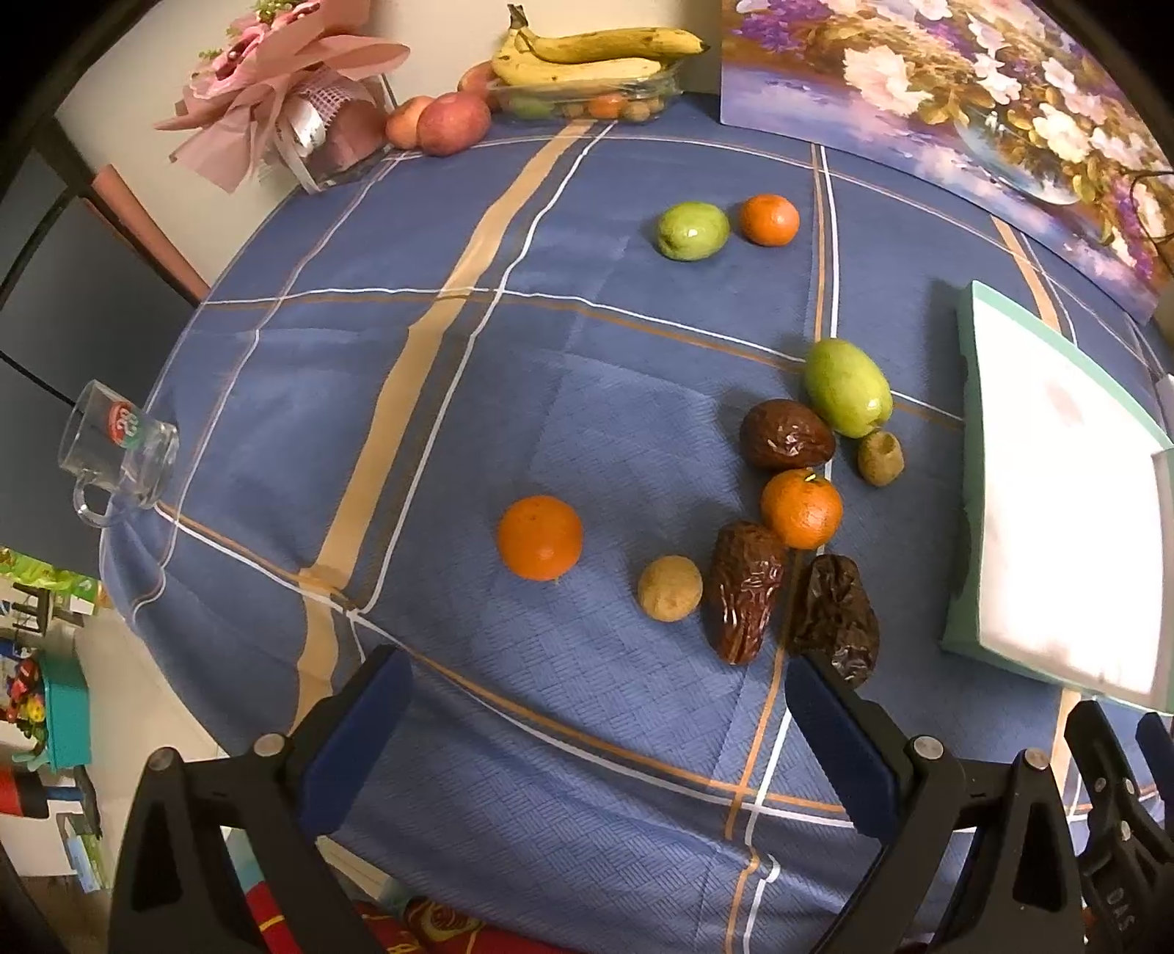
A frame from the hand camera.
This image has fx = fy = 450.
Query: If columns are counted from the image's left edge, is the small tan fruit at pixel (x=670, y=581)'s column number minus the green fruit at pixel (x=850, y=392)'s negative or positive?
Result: negative
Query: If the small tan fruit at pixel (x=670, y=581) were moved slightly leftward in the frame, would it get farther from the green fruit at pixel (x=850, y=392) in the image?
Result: yes
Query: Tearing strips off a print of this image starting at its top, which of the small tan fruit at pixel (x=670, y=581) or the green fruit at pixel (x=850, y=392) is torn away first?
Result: the green fruit
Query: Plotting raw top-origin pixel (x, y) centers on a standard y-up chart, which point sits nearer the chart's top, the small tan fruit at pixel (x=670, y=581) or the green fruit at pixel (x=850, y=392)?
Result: the small tan fruit
